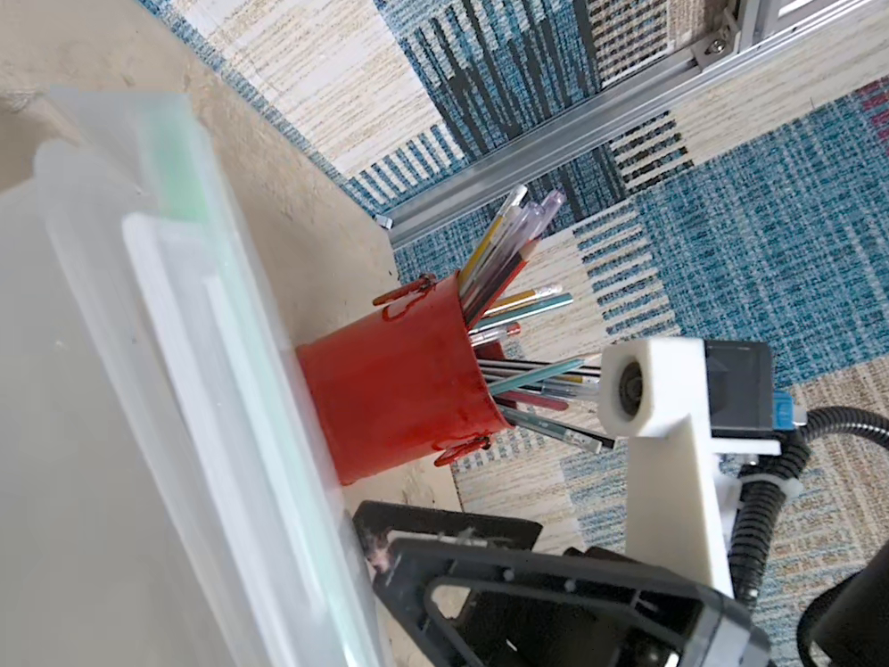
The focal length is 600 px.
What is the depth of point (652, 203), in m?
0.582
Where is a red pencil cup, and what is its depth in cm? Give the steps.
Location: (389, 372)
Endpoints: (373, 312), (424, 455)
Apparent size = √((424 − 373)² + (455 − 312)²) = 152 px
True size ≈ 8.3 cm
Depth = focal length × true size / apparent size = 600 × 8.3 / 152 = 32.8 cm
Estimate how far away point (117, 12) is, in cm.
32.6
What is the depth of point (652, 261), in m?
0.579
